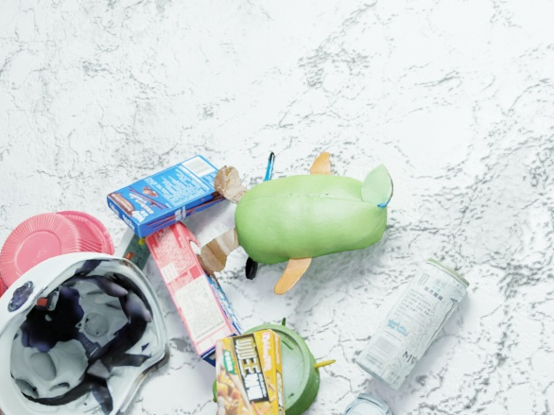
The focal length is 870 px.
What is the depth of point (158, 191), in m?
1.170
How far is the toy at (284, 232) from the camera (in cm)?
108.4
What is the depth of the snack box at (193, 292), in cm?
114.2
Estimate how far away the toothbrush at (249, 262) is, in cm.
116.0
